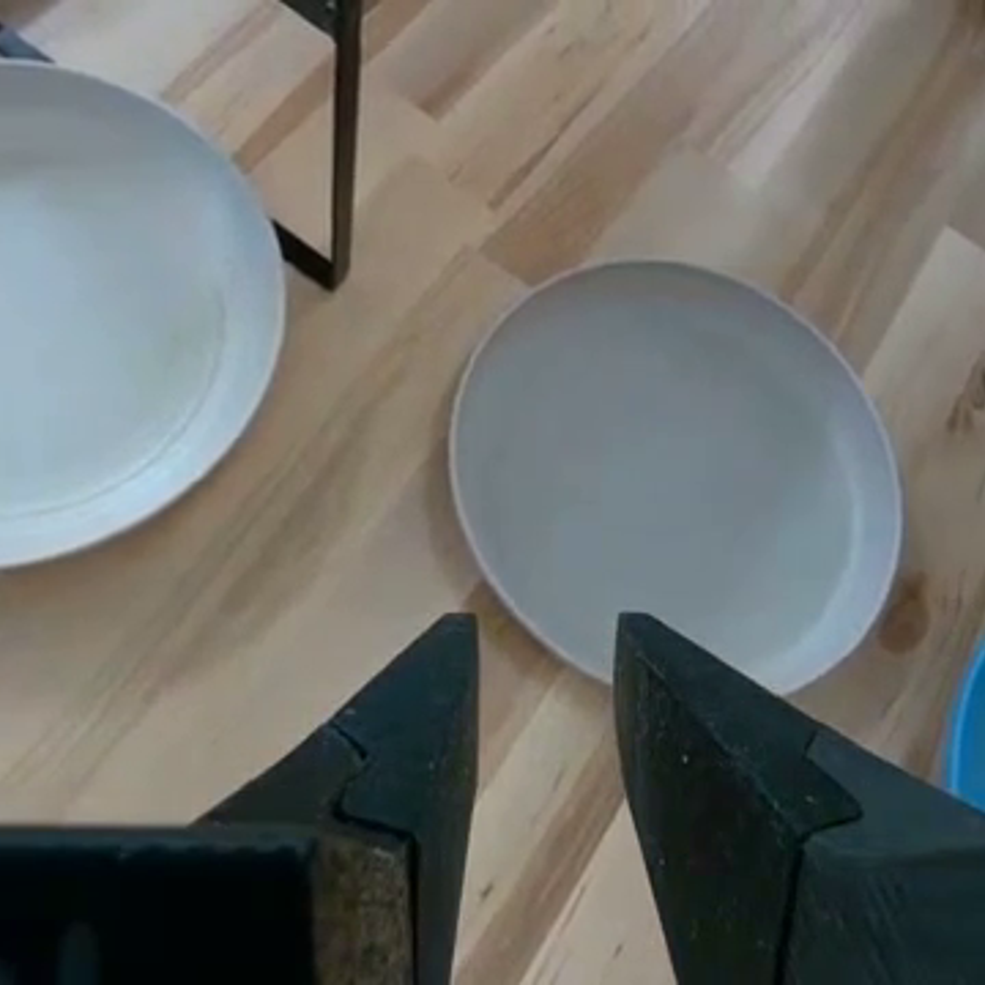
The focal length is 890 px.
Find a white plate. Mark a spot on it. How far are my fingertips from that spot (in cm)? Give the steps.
Where the fingertips would meet: at (558, 654), depth ≈ 11.0 cm
White plate: at (679, 493), depth ≈ 36.5 cm
Forward = object depth − fingertip depth = 36.5 − 11.0 = 25.5 cm
Right of the fingertips ≈ 7.4 cm
Down from the fingertips ≈ -2.2 cm
Total distance = √(forward² + right² + down²) = √(25.5² + 7.4² + (-2.2)²) = 26.6 cm
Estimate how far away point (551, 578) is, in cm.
34.1
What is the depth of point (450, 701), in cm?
8.0
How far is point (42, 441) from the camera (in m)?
0.322
